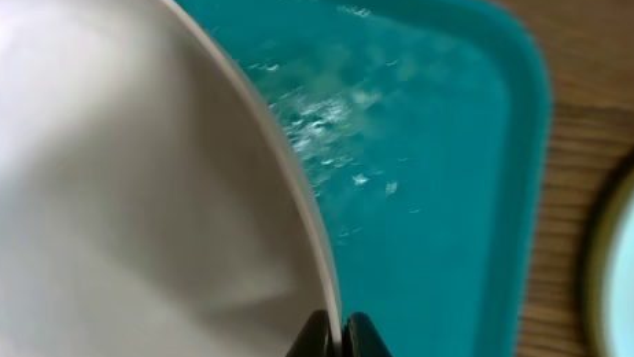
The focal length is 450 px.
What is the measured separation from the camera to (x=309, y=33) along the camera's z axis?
0.672 feet

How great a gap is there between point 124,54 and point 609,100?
0.26m

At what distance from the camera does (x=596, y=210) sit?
0.25 metres

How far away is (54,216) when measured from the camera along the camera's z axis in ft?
0.43

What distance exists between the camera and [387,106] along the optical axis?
215mm

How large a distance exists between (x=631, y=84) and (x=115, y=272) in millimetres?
282

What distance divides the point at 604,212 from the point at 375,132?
0.15 m

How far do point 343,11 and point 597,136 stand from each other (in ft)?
0.53

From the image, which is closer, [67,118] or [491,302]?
[67,118]

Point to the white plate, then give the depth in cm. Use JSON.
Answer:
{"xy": [83, 203], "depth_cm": 12.7}

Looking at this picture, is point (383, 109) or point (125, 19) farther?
point (383, 109)

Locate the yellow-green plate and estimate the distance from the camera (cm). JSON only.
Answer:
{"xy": [601, 287], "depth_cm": 23.3}

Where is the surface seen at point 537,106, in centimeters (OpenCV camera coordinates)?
(11.2, -3.7, 22.0)

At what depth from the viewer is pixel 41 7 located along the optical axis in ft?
0.38

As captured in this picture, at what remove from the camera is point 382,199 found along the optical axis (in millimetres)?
215

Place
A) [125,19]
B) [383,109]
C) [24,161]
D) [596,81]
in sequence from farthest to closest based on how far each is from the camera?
[596,81] → [383,109] → [24,161] → [125,19]

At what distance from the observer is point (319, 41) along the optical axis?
20.6cm

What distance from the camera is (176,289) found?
121mm

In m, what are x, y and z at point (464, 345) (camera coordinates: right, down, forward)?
(0.076, 0.086, 0.226)
